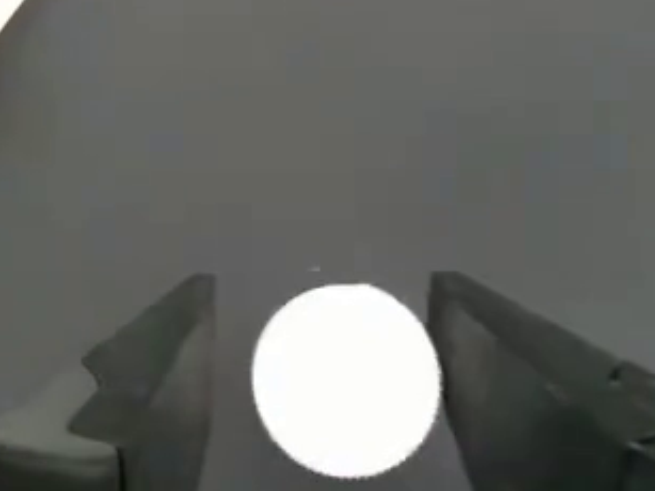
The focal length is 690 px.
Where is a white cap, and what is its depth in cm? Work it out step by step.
Location: (346, 381)
Edge pixels: (345, 284), (345, 479)
Apparent size = 479 − 284 = 195 px
Real size ≈ 2.7 cm
Distance from the camera = focal length × real size / apparent size = 690 × 2.7 / 195 = 9.6 cm
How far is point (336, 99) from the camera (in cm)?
18.1
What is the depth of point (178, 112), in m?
0.18
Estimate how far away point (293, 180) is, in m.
0.17
